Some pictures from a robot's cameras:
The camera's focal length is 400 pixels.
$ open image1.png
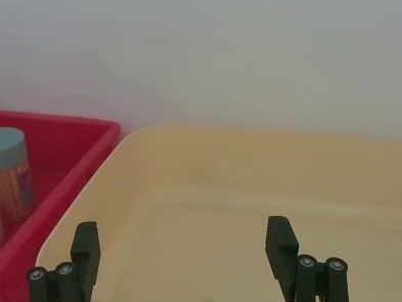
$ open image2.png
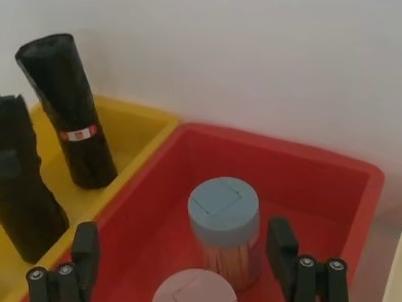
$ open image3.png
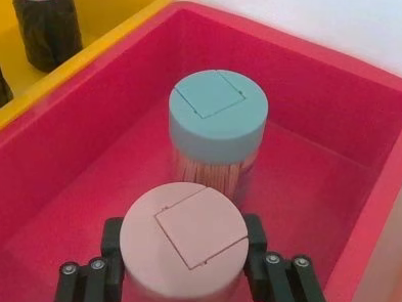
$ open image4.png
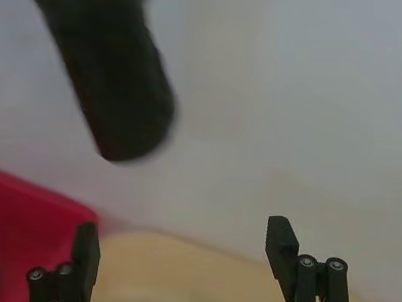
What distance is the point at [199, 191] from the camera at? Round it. roughly 36 centimetres
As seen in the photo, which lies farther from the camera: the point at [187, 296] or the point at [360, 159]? the point at [187, 296]
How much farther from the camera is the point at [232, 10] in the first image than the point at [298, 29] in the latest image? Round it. 9 centimetres
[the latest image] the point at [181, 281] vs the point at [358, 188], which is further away the point at [181, 281]
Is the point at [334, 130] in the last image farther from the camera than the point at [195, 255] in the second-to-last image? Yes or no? yes
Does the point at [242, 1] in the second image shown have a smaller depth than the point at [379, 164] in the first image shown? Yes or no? yes
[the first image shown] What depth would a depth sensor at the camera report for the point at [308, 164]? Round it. roughly 38 centimetres
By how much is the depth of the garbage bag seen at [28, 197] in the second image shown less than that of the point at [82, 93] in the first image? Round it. 12 centimetres
